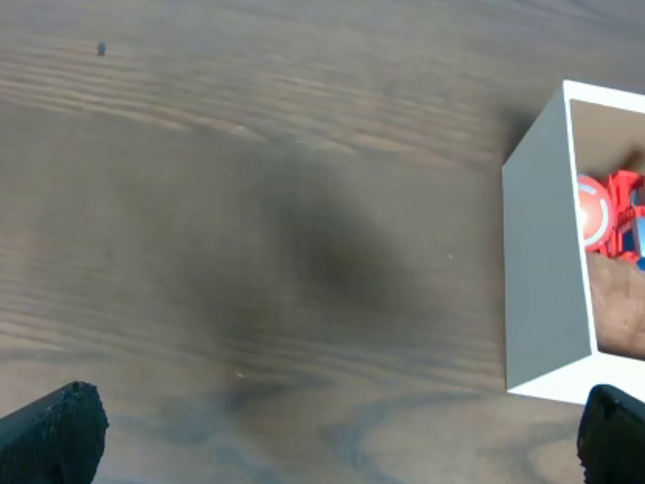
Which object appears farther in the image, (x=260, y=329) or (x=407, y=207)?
(x=407, y=207)

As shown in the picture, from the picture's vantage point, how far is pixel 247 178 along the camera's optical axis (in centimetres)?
39.0

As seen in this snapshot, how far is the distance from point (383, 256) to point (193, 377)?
0.155 meters

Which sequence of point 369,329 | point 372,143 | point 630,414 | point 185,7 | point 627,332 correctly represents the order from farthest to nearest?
point 185,7, point 372,143, point 369,329, point 627,332, point 630,414

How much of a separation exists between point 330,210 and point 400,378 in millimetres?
133

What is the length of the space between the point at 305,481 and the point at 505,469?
12.6cm

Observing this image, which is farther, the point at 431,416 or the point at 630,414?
the point at 431,416

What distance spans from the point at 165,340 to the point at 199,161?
14.1cm

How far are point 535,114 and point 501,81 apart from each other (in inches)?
1.76

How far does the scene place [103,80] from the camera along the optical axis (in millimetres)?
418

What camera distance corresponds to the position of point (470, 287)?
1.206ft

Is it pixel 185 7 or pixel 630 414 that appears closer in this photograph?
pixel 630 414

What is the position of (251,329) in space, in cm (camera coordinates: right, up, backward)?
(-4.7, -5.8, -33.9)

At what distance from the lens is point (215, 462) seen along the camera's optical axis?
302mm

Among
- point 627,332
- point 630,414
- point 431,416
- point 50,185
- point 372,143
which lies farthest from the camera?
point 372,143

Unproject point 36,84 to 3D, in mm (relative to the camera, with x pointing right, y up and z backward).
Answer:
(-232, 127, -409)

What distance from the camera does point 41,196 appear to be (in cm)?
36.6

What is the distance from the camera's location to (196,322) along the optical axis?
13.26 inches

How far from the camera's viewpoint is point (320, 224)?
1.241ft

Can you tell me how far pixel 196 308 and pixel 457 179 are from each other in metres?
0.227

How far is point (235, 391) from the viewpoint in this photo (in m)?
0.320

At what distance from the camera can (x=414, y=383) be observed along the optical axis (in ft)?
1.094

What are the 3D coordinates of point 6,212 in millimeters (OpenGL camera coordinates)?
(-222, 21, -358)
